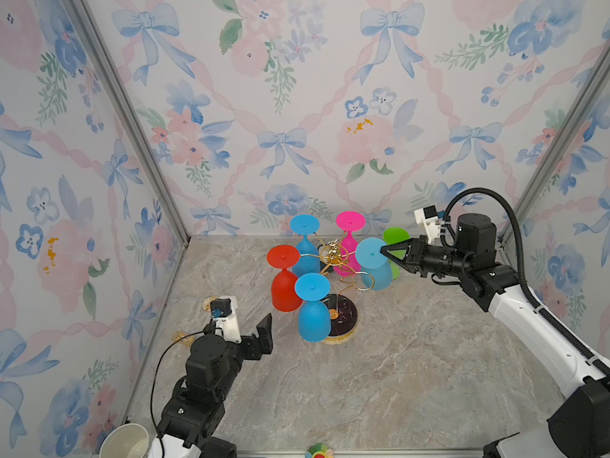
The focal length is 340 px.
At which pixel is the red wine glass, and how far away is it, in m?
(283, 257), 0.773 m
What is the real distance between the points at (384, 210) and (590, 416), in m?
0.87
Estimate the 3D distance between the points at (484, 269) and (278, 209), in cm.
75.3
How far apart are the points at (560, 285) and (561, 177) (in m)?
0.32
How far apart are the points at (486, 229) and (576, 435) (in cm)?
33.0
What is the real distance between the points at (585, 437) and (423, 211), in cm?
46.8
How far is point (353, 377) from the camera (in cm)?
90.9
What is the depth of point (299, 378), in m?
0.91
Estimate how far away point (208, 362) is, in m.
0.53
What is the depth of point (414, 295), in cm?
107.8
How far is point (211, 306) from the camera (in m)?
0.62
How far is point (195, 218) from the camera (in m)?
1.20
